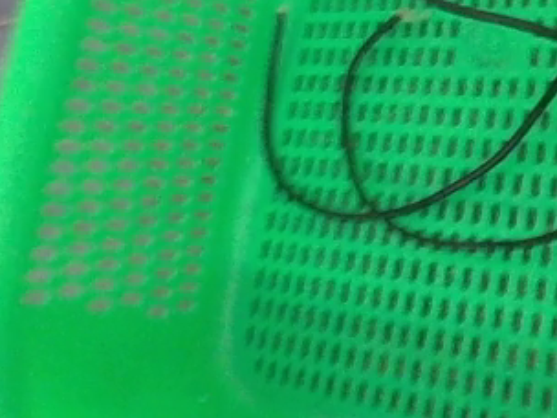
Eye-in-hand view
Query: Taking point [513, 332] as the reference, how far behind it is point [328, 21] in depth?
a) 0.066 m
b) 0.099 m
c) 0.044 m
Result: a) 0.066 m
Query: Taking point [11, 70] as the reference, how far behind it is point [301, 279] in depth?
a) 0.073 m
b) 0.010 m
c) 0.038 m
d) 0.020 m
Result: c) 0.038 m
Query: How far from the camera would you say the green basket at [103, 129] is?
a) 0.147 m
b) 0.456 m
c) 0.084 m
d) 0.259 m
Result: d) 0.259 m
Query: What is the depth value of point [107, 66]?
a) 0.381 m
b) 0.258 m
Result: b) 0.258 m
Query: Depth of point [363, 171] from the viewer?
a) 0.193 m
b) 0.275 m
c) 0.136 m
Result: b) 0.275 m
Query: Say the depth of point [54, 101].
a) 0.246 m
b) 0.442 m
Result: a) 0.246 m
